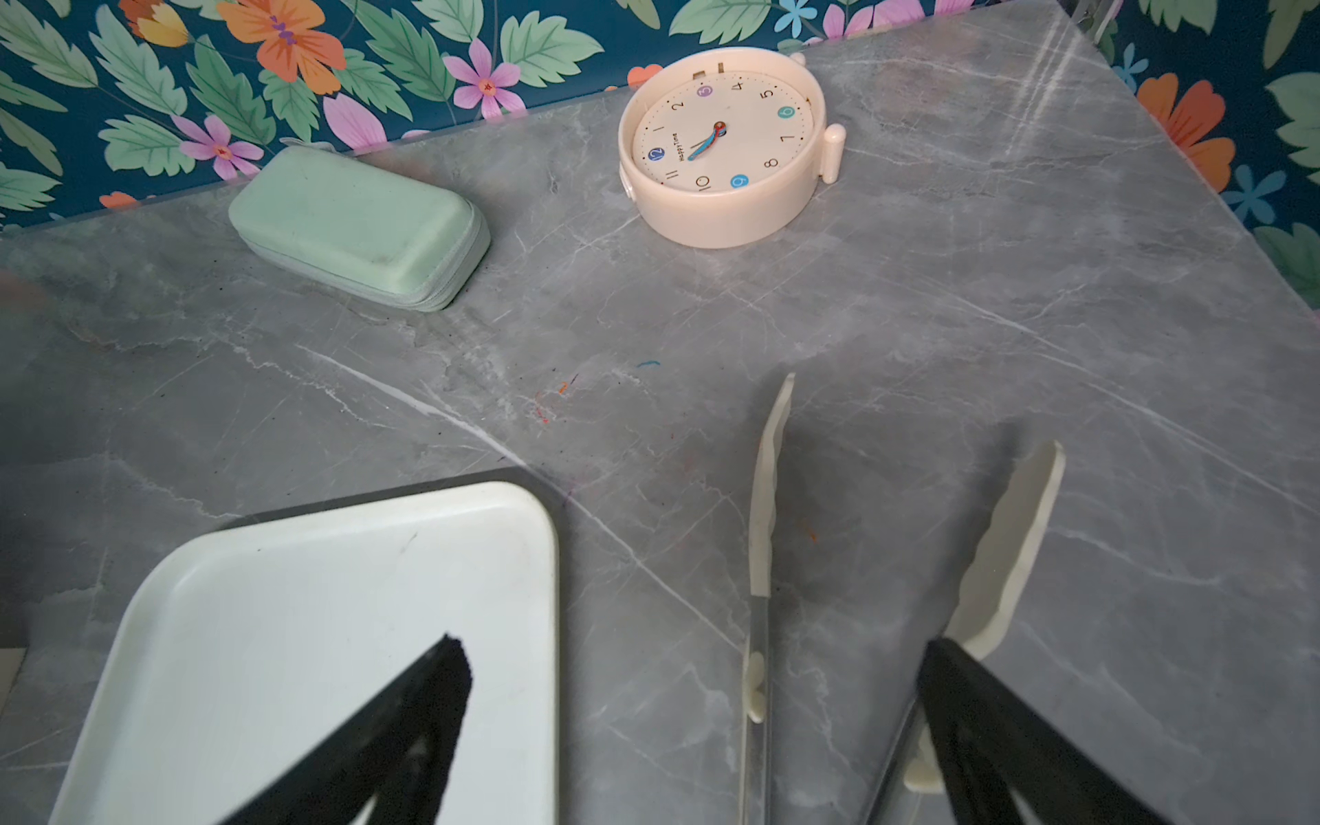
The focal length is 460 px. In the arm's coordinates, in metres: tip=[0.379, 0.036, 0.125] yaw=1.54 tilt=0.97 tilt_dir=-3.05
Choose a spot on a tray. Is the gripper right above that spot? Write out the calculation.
Tray: pixel (286, 628)
Spot straight below the gripper: (734, 663)
Offset right in the image ≈ -0.215 m
Offset up in the image ≈ 0.014 m
Image right, in the arm's axes = (cos(yaw), sin(yaw)) = (cos(1.54), sin(1.54)) = (0.031, 1.000)
Image up, in the arm's axes = (-sin(yaw), cos(yaw)) = (-1.000, 0.031)
Move = offset right × image right + offset up × image up = -0.215 × (0.031, 1.000) + 0.014 × (-1.000, 0.031) = (-0.021, -0.215) m
Goal = tip + move = (0.379, 0.036) + (-0.021, -0.215) = (0.358, -0.179) m
Length of the move = √((-0.021)² + (-0.215)²) = 0.216 m
Lined up (within 0.02 m)? 0.216 ≥ 0.02, so no
